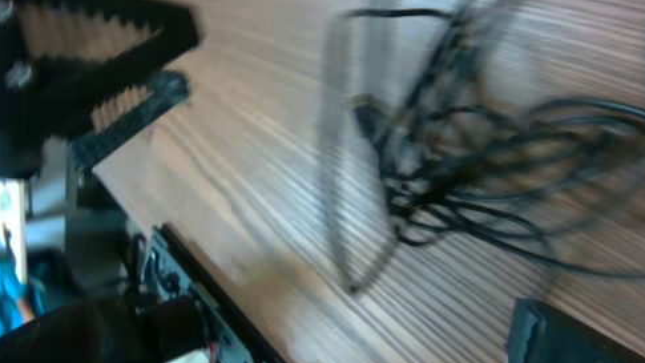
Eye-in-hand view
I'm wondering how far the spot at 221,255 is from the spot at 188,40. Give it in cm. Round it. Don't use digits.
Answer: thirty-six centimetres
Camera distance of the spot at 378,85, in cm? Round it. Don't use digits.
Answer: thirty centimetres
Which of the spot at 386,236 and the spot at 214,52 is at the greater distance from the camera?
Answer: the spot at 214,52
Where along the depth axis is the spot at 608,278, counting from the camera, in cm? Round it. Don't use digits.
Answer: twenty-two centimetres
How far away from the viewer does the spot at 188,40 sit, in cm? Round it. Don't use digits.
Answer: sixteen centimetres
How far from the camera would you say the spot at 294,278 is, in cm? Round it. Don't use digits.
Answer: forty centimetres
